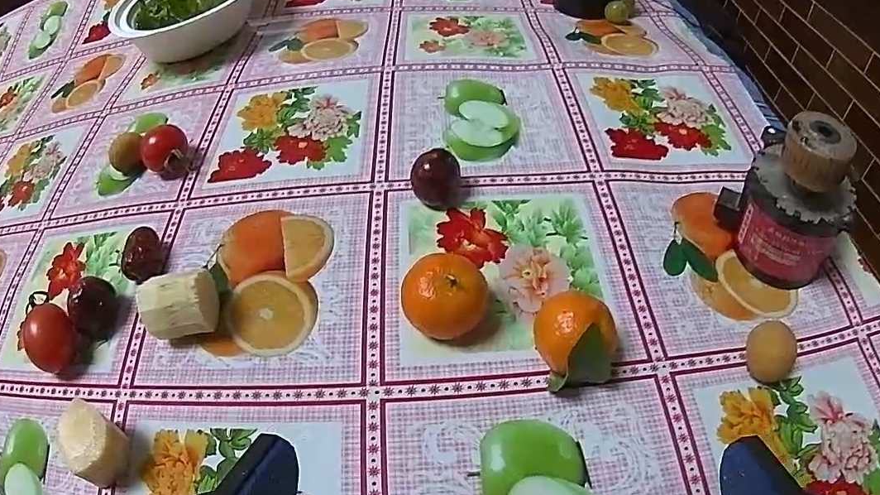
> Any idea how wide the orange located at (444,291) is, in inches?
about 1.4 inches
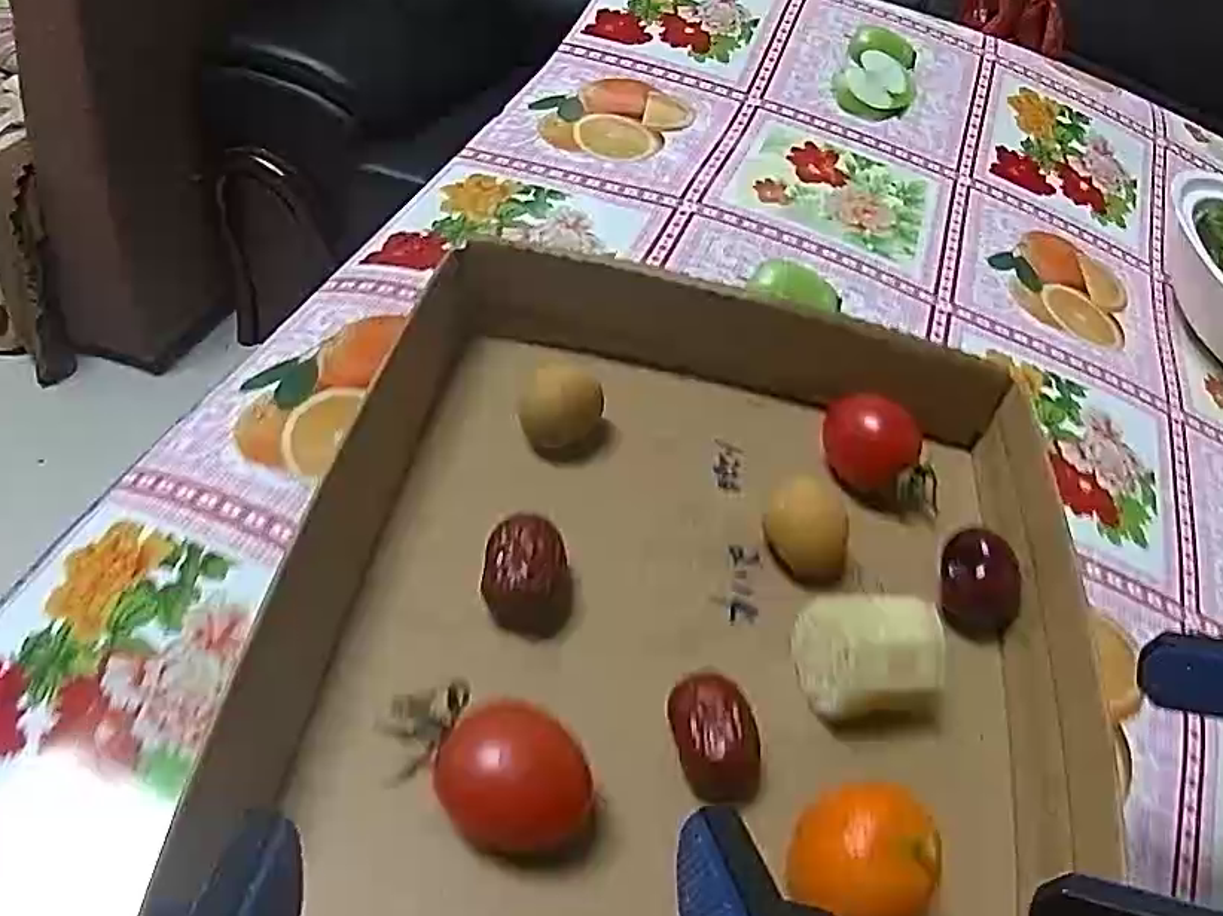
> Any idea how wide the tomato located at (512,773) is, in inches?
about 1.4 inches
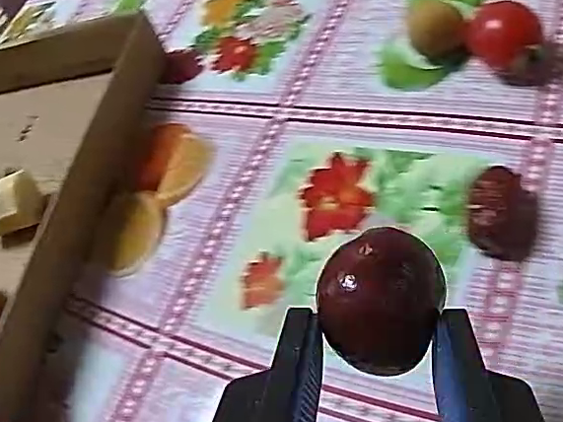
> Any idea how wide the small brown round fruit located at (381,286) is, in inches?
about 1.0 inches
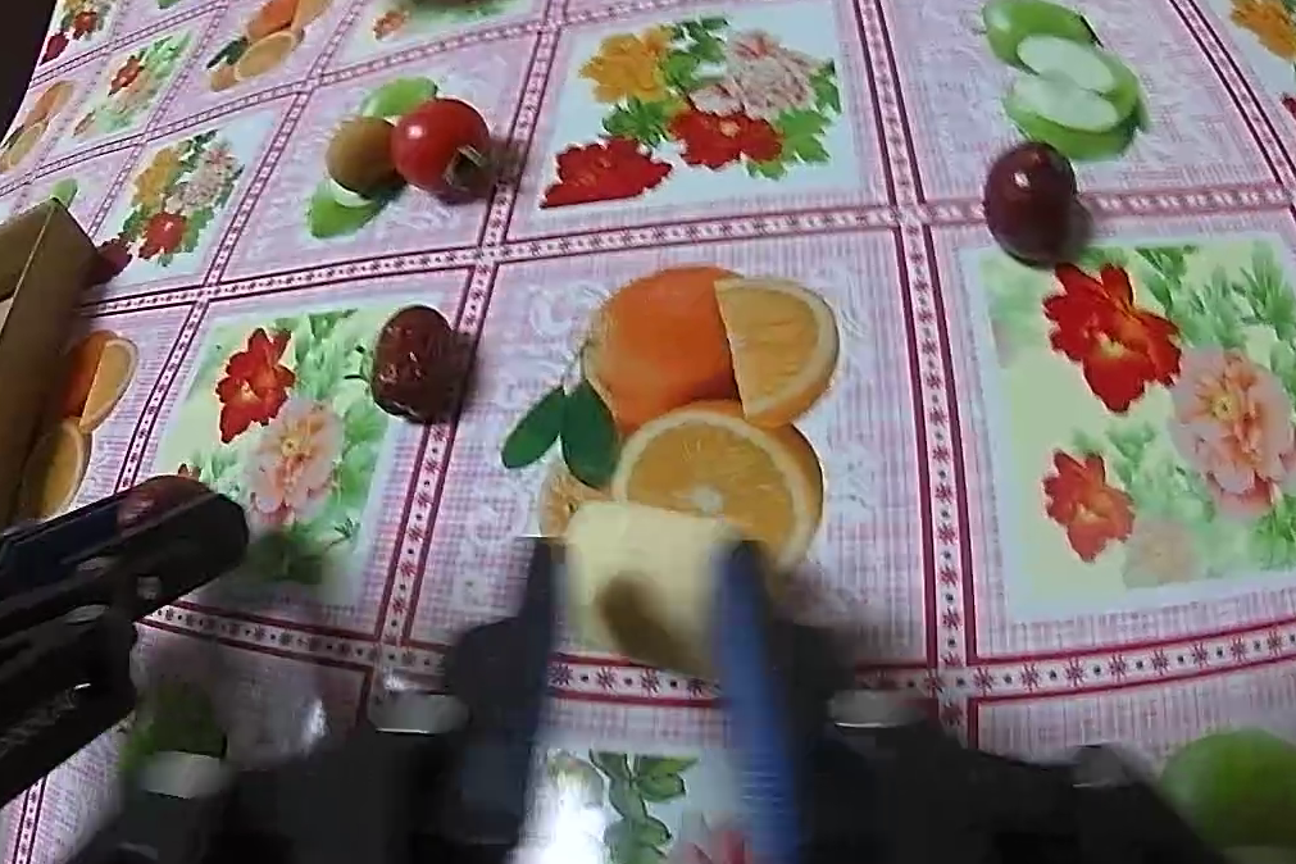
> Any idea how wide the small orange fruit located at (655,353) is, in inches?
about 1.4 inches
